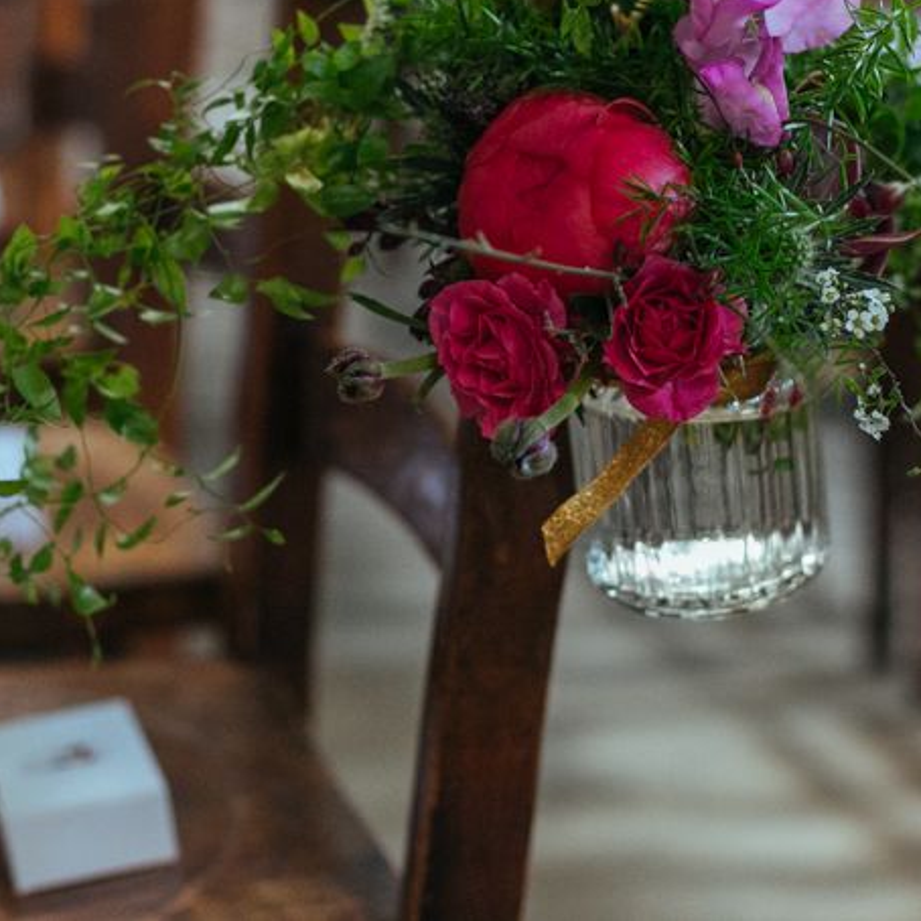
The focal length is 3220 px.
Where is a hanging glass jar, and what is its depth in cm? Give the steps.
Pixel: (706, 506)
Opposite edges: (585, 534), (822, 479)
Apparent size = √((822 - 585)² + (534 - 479)²) = 243 px
Actual size ≈ 8.1 cm
Distance = focal length · actual size / apparent size = 3220 · 8.1 / 243 = 107.3 cm
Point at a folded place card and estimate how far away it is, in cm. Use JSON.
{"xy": [76, 796], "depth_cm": 120.1}
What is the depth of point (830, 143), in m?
1.010
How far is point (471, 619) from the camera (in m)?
1.120
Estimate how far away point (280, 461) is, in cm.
142.7
